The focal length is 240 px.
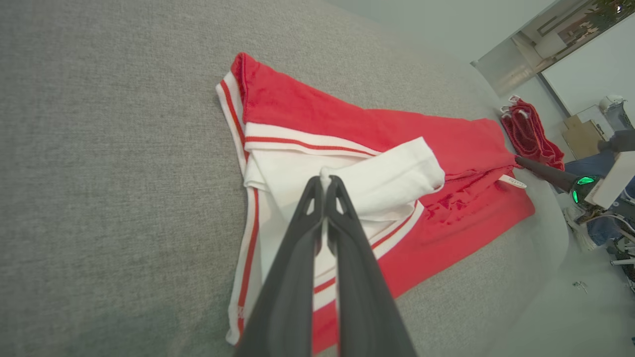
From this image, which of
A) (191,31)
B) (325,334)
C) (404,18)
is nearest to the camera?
(325,334)

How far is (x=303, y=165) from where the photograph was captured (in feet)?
0.549

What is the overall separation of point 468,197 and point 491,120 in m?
0.197

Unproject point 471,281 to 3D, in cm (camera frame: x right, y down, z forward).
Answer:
(15.8, 11.4, 24.3)

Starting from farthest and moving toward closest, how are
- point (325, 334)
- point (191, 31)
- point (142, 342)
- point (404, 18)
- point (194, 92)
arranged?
point (404, 18), point (191, 31), point (194, 92), point (325, 334), point (142, 342)

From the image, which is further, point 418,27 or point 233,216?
point 418,27

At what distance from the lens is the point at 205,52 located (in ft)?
0.606

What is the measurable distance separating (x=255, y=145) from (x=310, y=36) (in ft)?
0.566

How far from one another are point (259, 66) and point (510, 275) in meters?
0.369

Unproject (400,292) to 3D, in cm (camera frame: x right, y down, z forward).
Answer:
(6.3, 9.3, 18.3)

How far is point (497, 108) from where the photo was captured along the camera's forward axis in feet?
1.639

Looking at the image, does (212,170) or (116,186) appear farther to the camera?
(212,170)

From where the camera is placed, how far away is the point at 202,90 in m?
0.170

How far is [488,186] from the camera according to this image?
0.306 m

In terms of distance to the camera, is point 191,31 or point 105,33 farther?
point 191,31

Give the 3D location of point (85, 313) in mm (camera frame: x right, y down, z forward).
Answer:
(-104, 64, 101)

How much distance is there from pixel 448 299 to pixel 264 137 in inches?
8.56

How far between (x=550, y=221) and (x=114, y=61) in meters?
0.632

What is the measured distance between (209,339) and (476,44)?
1.266 m

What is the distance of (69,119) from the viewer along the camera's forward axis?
124 mm

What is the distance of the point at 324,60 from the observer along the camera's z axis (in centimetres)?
25.4

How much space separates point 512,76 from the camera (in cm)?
280.7

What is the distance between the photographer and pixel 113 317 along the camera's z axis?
0.345 feet
